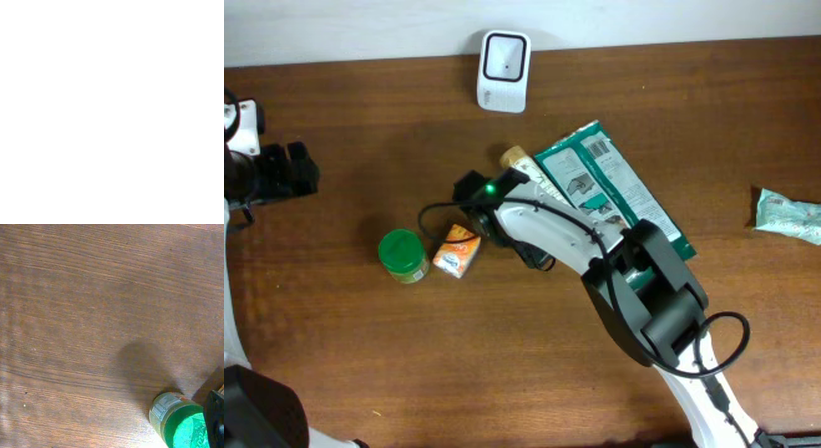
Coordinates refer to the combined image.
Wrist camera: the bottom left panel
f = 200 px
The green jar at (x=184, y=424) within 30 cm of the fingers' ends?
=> yep
